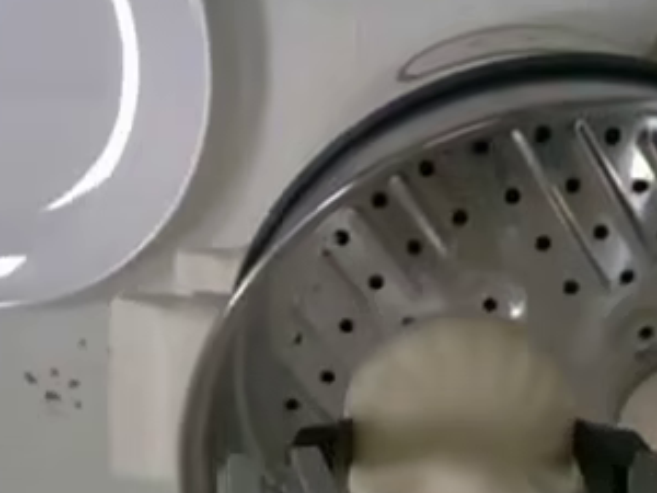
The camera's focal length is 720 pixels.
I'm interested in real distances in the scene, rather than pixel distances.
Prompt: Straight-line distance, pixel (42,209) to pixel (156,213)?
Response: 0.076 m

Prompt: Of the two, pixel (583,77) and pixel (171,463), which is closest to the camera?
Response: pixel (583,77)

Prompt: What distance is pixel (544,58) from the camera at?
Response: 0.265 m

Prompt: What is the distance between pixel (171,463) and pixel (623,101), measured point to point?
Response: 0.215 m

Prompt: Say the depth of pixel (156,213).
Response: 0.440 m

